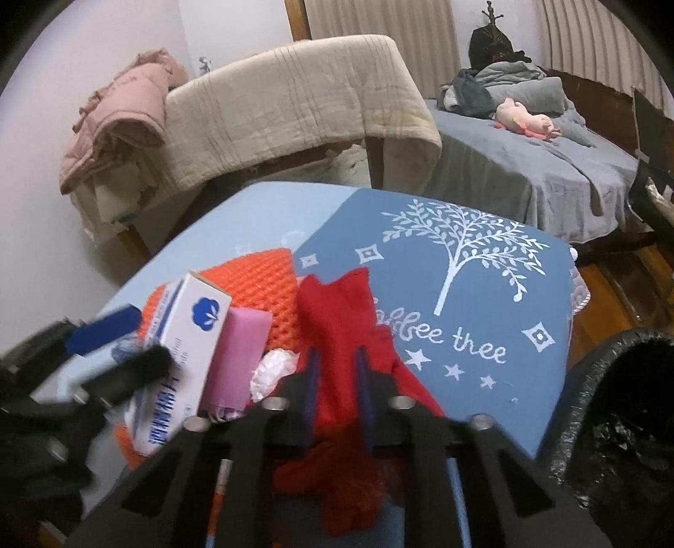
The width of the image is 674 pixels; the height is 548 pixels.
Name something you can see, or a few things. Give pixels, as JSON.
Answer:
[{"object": "soft red cloth", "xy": [337, 321]}]

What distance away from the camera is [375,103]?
0.474 m

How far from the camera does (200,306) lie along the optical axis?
0.401 ft

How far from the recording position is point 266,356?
158 mm

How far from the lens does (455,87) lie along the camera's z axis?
3.549ft

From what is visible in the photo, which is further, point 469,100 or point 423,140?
point 469,100

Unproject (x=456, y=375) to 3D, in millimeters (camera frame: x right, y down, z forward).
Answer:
(85, 63, 163)

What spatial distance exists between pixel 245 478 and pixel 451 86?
1797mm

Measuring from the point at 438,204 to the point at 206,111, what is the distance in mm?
543

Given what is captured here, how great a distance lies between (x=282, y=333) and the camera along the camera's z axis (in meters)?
0.166

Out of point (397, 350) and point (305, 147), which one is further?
point (305, 147)

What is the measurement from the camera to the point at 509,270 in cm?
22.0

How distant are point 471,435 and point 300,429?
0.053 m

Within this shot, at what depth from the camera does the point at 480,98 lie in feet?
3.316

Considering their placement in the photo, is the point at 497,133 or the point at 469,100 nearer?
the point at 497,133

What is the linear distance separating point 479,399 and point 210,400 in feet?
0.582

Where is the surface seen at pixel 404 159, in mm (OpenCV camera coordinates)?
(163, -307, 557)

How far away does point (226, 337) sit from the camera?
0.477ft
